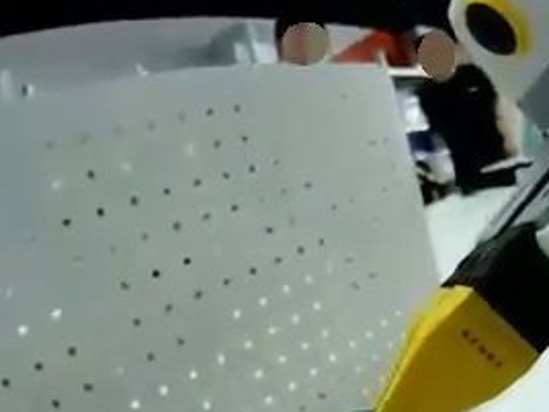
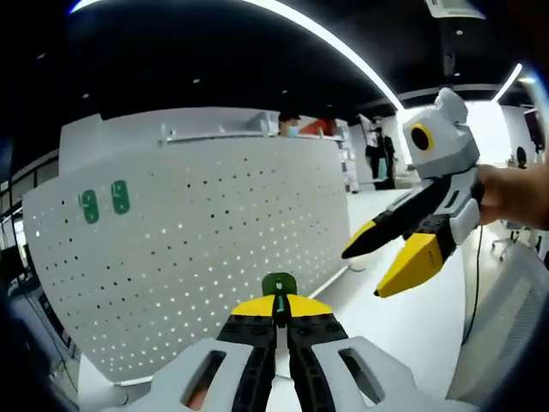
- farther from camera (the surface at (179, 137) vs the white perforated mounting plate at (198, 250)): The surface at (179, 137).
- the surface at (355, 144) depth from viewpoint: 493.8 cm.
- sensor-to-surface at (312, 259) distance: 40.2 cm.
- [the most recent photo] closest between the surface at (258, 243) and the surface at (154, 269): The surface at (154, 269).
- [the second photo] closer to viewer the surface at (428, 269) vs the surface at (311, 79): The surface at (428, 269).
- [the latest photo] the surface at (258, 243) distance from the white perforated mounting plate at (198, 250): 10.6 cm.
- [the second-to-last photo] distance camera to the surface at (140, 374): 27.4 cm.
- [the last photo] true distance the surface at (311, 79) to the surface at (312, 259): 319.9 cm.
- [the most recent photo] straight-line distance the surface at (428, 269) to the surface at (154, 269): 29.7 cm.
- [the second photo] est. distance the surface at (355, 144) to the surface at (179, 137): 484.0 cm.
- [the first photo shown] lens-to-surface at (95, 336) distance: 26.1 cm.
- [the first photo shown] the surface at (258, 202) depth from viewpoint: 35.4 cm.
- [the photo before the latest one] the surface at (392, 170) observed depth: 46.0 cm.
